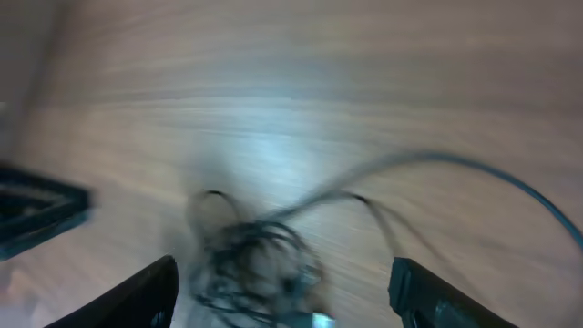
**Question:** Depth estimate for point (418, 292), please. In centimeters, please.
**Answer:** 7.9 centimetres, roughly.

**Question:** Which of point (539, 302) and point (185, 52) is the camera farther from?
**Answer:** Point (185, 52), it's more distant.

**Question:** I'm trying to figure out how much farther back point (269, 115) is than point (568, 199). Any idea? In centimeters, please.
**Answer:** The gap is 13.8 centimetres.

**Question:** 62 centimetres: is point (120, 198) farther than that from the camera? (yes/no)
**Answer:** No

